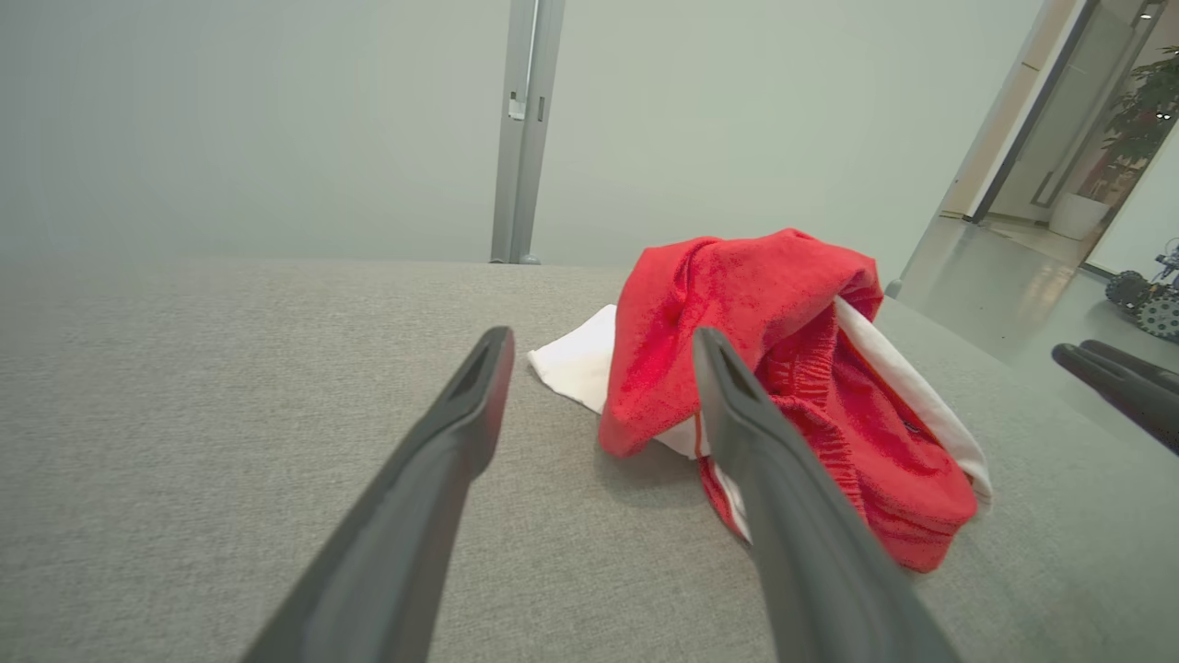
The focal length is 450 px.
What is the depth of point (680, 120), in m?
0.754
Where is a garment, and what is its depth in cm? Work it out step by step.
Pixel: (779, 288)
Opposite edges: (645, 250), (930, 569)
Span in pixels = √((930 - 645)² + (569 - 250)²) = 428 px
Real span ≈ 21.8 cm
Depth = focal length × real span / span in pixels = 450 × 21.8 / 428 = 22.9 cm
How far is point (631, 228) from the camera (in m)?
0.833
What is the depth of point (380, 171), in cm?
64.6
